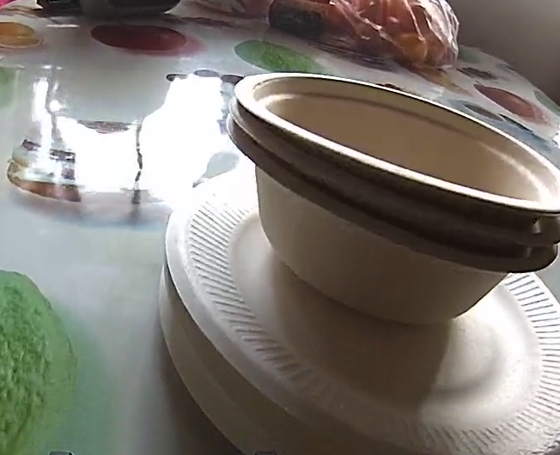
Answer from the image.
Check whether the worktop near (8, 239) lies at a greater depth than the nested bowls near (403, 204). yes
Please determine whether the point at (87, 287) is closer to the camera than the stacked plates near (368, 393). no
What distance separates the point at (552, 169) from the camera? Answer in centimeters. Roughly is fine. 19 cm
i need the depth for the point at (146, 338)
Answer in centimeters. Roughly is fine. 17 cm
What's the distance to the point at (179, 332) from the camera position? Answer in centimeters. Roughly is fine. 15 cm
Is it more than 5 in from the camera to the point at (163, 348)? yes
